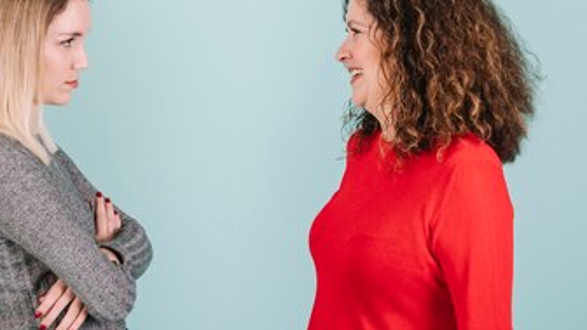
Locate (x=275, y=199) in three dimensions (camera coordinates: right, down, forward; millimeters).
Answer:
(-55, 109, 2690)

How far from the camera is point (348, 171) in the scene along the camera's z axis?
1.72m

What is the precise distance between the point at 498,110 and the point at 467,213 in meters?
0.24

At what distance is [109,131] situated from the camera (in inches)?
103

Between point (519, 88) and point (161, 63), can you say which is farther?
point (161, 63)

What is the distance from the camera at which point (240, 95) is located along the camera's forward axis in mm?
2627

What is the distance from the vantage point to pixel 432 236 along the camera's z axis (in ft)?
4.45

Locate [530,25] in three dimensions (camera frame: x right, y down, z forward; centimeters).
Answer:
(74, -44, 257)

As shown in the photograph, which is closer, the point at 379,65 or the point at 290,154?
the point at 379,65

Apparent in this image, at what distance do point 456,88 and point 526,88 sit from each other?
189 mm

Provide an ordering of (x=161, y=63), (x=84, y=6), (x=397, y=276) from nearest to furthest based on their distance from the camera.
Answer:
(x=397, y=276), (x=84, y=6), (x=161, y=63)

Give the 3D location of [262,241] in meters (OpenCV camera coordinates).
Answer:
(-0.09, 0.24, 2.72)

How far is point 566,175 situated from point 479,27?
4.36 ft

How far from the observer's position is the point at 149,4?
257 centimetres

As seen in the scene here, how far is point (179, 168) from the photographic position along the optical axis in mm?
2668

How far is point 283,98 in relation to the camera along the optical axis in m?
2.62

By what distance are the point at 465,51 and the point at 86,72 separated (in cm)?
142

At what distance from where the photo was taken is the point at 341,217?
156 cm

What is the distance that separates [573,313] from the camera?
2739mm

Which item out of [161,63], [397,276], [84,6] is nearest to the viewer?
[397,276]

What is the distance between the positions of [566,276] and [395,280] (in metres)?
1.50

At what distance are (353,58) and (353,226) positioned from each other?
31 centimetres
